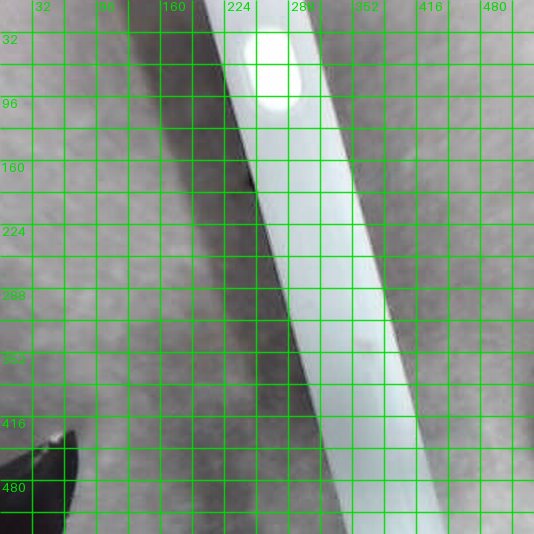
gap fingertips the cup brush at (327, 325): 32 mm
